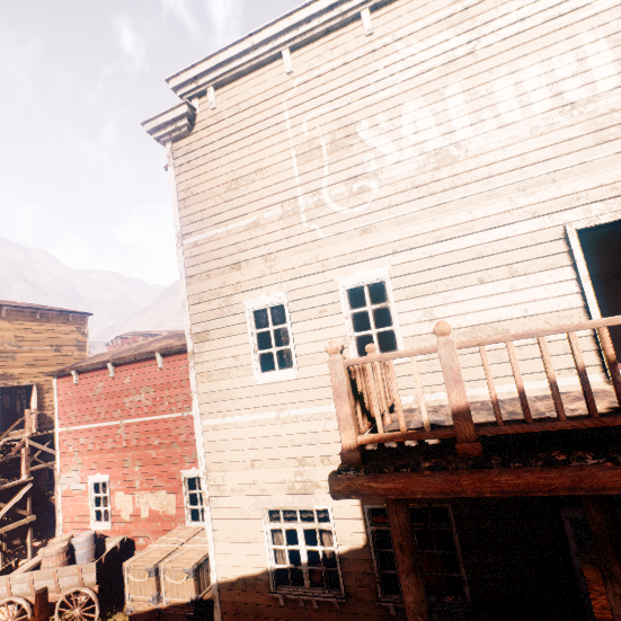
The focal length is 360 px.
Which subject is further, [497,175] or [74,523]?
[74,523]

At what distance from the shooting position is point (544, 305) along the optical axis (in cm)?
564

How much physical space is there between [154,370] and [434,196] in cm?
982

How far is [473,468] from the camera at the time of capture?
2815 millimetres

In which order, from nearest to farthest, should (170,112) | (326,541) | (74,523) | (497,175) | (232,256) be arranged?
(497,175) → (326,541) → (232,256) → (170,112) → (74,523)

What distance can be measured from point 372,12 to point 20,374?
20589mm

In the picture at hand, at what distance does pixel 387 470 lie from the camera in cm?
303

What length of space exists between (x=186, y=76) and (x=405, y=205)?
235 inches

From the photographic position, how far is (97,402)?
1239 centimetres

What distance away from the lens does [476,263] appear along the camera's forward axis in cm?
603

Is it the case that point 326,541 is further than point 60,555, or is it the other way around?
point 60,555

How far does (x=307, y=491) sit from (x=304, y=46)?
8882 millimetres

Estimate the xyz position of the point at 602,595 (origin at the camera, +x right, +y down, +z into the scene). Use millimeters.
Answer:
(5227, 5122, 6653)

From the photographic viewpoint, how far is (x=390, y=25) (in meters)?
6.95

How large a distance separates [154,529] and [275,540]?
6.38 m

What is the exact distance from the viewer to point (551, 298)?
222 inches

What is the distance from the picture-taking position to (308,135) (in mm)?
7321

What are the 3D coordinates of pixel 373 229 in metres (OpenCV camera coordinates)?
(1.15, -1.49, 6.68)

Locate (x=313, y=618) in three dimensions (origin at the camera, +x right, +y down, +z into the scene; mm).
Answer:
(49, 5416, 6328)

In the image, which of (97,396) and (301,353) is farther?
(97,396)

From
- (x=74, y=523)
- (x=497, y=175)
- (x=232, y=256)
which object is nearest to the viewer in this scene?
(x=497, y=175)

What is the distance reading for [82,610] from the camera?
907 cm

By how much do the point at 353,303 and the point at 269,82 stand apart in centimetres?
1235
